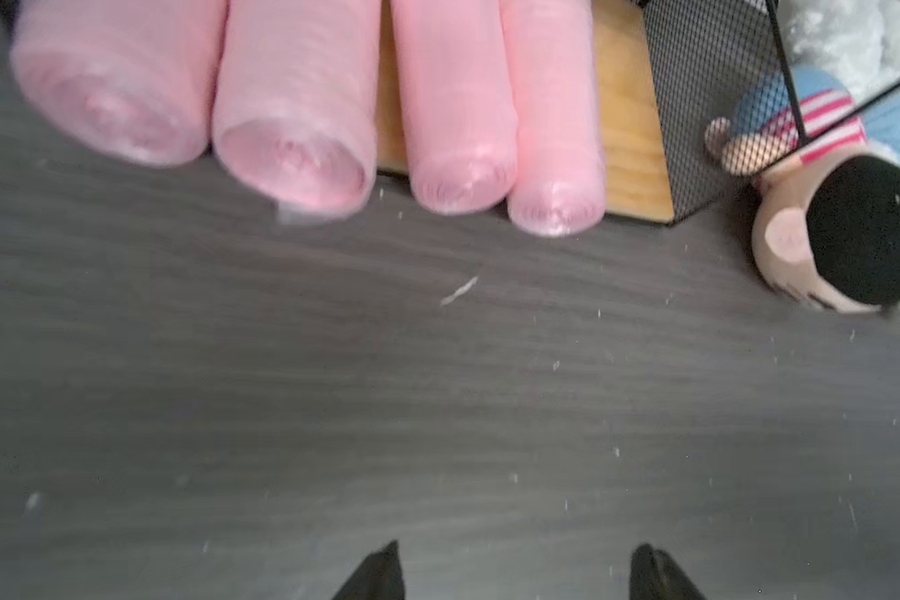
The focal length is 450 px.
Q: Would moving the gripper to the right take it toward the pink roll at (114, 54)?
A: No
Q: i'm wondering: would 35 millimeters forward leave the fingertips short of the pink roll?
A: Yes
